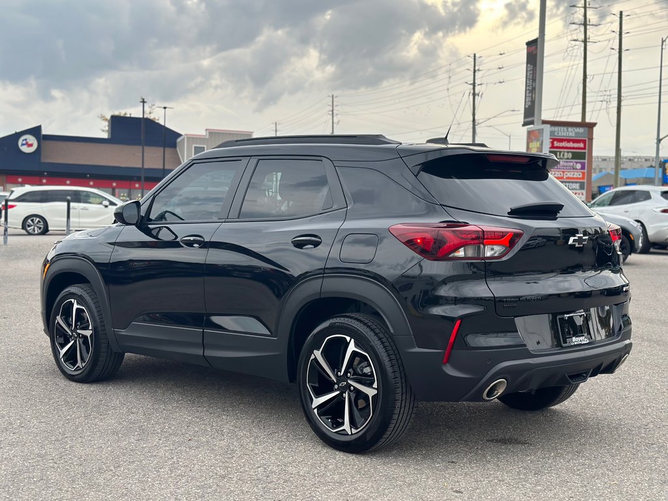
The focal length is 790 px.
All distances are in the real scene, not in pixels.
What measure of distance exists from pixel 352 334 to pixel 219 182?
5.31 ft

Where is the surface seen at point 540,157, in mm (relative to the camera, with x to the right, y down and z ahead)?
(1213, -546, 4633)

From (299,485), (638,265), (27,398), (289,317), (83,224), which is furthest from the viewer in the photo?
(83,224)

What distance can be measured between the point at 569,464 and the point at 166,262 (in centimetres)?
280

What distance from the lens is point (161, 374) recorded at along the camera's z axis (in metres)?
6.26

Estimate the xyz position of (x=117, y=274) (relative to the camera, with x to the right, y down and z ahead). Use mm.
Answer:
(-1532, 173, 5570)

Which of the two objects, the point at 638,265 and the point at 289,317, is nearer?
the point at 289,317

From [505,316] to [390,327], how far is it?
585mm

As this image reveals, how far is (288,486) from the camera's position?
378 centimetres

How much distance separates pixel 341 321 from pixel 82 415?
1932 mm

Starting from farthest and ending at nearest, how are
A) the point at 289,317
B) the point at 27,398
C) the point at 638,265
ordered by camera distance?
the point at 638,265 → the point at 27,398 → the point at 289,317

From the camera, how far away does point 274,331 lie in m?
4.61

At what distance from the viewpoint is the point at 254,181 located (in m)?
5.02

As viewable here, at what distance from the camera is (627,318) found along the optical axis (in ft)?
15.4

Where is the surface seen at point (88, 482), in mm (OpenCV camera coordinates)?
(-1192, 1125, 3826)

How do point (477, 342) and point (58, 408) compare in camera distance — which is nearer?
point (477, 342)

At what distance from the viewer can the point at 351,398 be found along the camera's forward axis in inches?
169

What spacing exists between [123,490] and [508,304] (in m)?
2.06

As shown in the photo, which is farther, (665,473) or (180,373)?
(180,373)

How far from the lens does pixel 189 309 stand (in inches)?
200

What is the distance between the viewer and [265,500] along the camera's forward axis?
3596 mm

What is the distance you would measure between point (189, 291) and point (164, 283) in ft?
0.88

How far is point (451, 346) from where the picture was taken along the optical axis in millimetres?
3902
